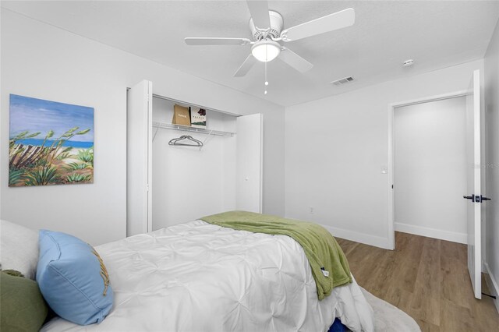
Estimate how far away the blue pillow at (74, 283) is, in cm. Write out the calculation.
Opposite edges: (74, 236), (74, 323)
Actual size ≈ 32.2 cm
Size in the image = 323 - 236 = 87 px
Focal length ≈ 220 px
Distance from the camera = focal length × actual size / size in the image = 220 × 32.2 / 87 = 81.4 cm
